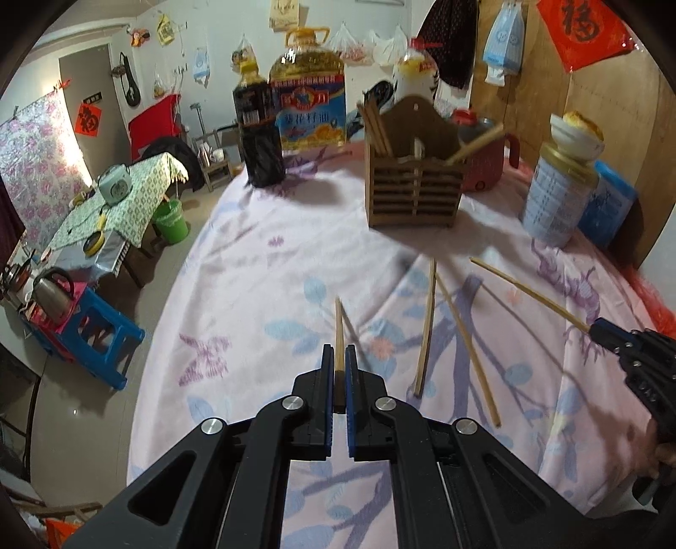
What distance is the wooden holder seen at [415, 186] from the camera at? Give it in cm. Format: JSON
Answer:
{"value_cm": 33.7}
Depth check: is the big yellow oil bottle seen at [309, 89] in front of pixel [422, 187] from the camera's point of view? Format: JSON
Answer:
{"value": false}
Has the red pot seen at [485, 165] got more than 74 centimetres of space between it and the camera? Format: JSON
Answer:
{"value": false}
